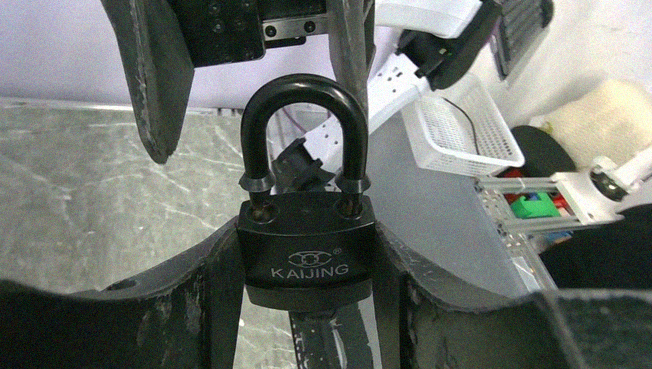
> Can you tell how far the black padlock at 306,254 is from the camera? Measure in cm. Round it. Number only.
12
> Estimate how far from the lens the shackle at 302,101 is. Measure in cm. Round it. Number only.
10
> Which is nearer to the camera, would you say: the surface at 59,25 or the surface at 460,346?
surface at 460,346
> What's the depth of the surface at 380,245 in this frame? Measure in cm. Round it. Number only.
12
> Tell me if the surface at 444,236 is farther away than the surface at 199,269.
Yep
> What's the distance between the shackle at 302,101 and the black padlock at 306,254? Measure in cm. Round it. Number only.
6
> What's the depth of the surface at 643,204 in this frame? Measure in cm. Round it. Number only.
81
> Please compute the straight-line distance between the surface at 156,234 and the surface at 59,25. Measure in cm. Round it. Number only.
38
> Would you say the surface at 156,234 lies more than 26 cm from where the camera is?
Yep
